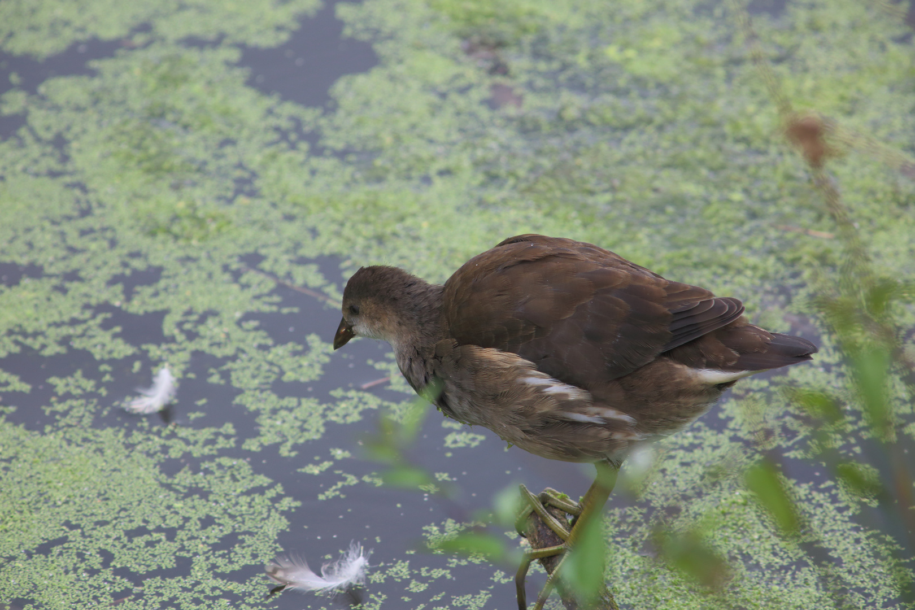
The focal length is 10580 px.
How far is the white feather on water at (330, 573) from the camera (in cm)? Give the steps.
Edge pixels: (269, 577), (366, 556)
True span: about 5.5 cm
Span in the image = sqrt((366 - 269)^2 + (577 - 556)^2) = 99 px
Distance from the camera = focal length * true span / span in the image = 10580 * 5.5 / 99 = 587.8 cm
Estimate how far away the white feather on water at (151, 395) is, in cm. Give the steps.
Edge pixels: (132, 413), (175, 377)
True span: about 3.2 cm
Span in the image = sqrt((175 - 132)^2 + (413 - 377)^2) = 56 px
Distance from the camera = focal length * true span / span in the image = 10580 * 3.2 / 56 = 604.6 cm
